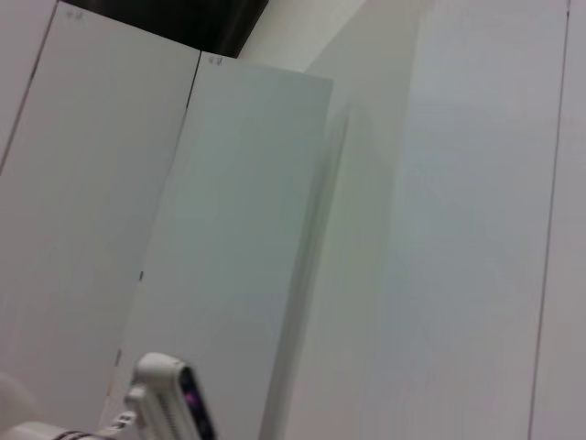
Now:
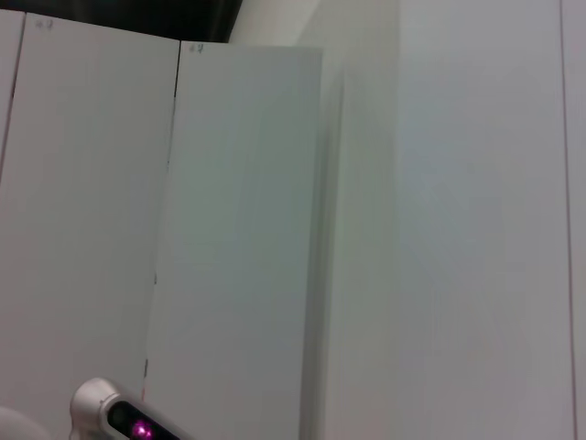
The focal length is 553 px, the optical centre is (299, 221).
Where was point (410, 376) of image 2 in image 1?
[379, 391]
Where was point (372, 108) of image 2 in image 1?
[374, 142]
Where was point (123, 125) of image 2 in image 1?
[133, 122]
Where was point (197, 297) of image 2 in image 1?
[179, 296]
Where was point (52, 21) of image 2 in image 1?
[82, 12]
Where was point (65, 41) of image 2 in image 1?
[90, 35]
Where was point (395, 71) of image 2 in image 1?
[401, 112]
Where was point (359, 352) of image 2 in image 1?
[331, 366]
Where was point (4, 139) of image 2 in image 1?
[15, 118]
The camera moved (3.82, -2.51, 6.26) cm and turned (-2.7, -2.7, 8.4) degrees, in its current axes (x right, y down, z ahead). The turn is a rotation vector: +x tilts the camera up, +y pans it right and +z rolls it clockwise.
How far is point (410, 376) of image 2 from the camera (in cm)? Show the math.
Match in image 1: (379, 391)
Lens distortion: small
Corrected for the turn = (379, 391) rotated by (2.7, 2.7, -8.4) degrees = (427, 349)
Shift in y = 349 - 376 = -27 px
Pixels from centre = 349 - 221 = 128 px
Depth = (focal length · move down - pixels from centre · move ahead) / shift = (553 · (-2.51) - 128 · 6.26) / (-27) = (-1388.03 - 801.28) / (-27) = -2189.31 / (-27) = 81.1 cm
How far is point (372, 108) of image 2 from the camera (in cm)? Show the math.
Match in image 1: (374, 142)
Lens distortion: small
Corrected for the turn = (374, 142) rotated by (2.7, 2.7, -8.4) degrees = (387, 102)
Shift in x = 387 - 372 = 15 px
Pixels from centre = 387 - 299 = 88 px
Depth = (focal length · move right - pixels from centre · move ahead) / shift = (553 · 3.82 - 88 · 6.26) / 15 = (2112.46 - 550.88) / 15 = 1561.58 / 15 = 104.1 cm
